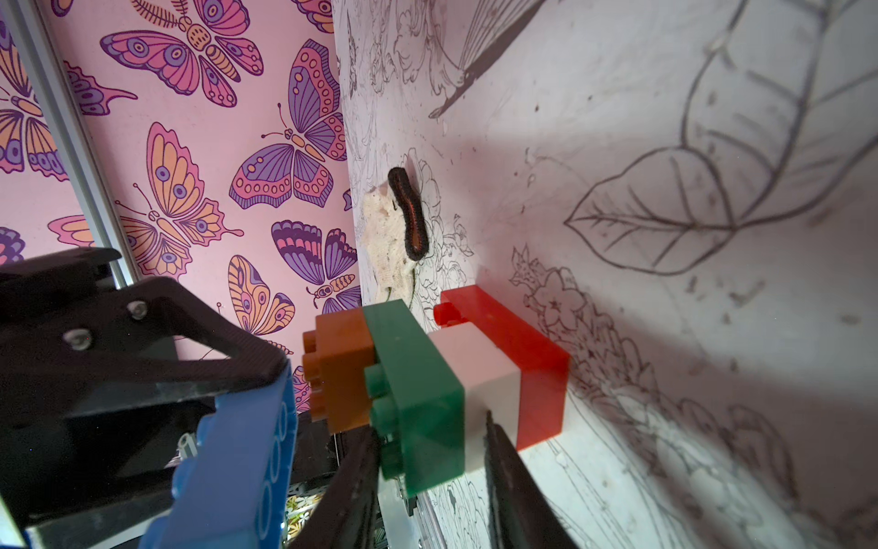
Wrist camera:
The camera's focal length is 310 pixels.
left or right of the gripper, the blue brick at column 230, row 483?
From what I can see, left.
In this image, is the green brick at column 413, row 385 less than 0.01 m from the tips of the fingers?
no
